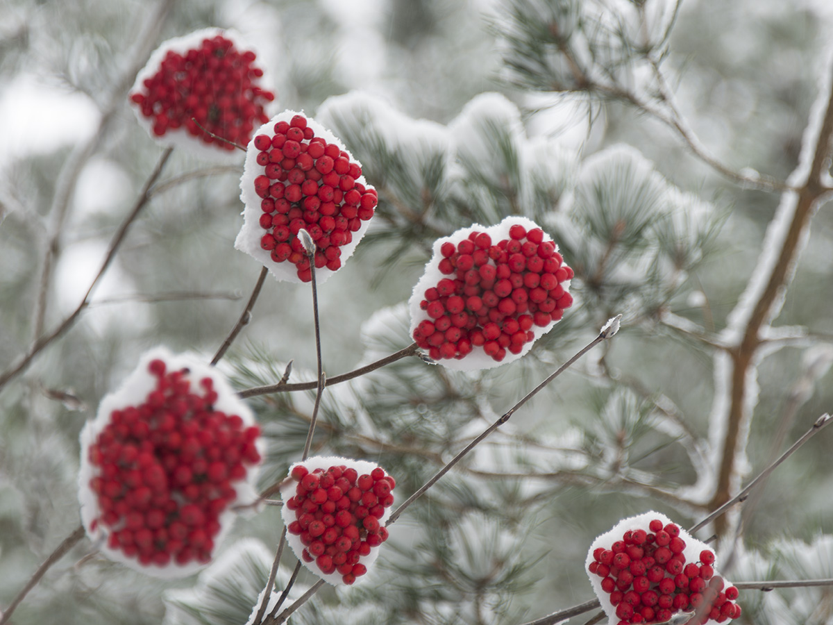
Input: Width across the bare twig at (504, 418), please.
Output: 0.3 centimeters
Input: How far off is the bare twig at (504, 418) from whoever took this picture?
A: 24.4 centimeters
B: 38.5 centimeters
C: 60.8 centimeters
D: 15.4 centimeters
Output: B: 38.5 centimeters
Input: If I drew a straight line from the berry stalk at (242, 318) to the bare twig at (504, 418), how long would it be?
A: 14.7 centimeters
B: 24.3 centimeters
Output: A: 14.7 centimeters
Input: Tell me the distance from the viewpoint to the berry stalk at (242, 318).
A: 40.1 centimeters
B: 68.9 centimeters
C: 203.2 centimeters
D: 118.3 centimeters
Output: A: 40.1 centimeters
